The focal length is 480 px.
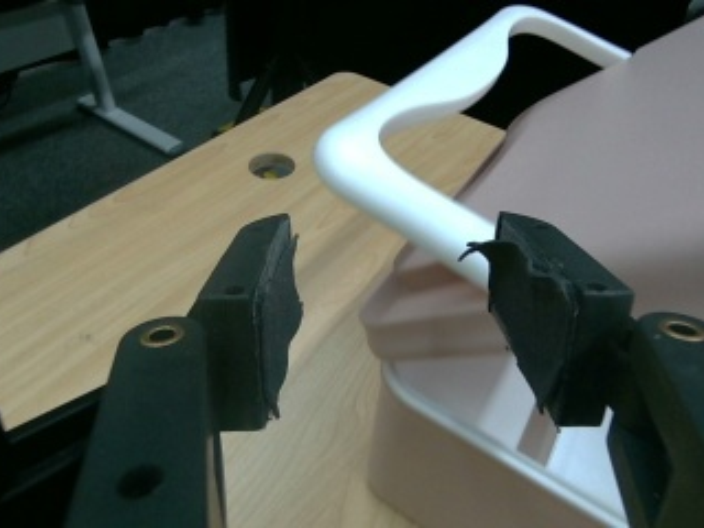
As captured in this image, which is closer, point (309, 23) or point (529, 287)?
point (529, 287)

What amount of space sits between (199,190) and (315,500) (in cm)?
31.8

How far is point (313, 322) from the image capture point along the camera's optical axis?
371 mm

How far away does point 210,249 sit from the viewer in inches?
16.49

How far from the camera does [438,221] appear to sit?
0.149 meters

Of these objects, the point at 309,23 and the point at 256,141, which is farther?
the point at 309,23

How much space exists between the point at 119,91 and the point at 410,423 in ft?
6.722

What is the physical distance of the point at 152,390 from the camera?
0.209ft

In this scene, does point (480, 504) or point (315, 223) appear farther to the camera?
point (315, 223)

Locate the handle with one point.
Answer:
[381,174]

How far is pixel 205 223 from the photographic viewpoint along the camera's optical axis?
443 millimetres

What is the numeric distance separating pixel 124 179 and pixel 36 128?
0.441 metres

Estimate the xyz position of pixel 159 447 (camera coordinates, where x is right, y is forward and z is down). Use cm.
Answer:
(-2.2, 5.5, 2.1)

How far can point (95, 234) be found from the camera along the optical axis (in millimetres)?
425

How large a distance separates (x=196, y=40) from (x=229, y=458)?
2363 mm

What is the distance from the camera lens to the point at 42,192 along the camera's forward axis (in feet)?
4.683

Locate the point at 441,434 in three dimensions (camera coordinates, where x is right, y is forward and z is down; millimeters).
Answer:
(35, 188, 68)

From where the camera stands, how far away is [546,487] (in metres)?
0.168
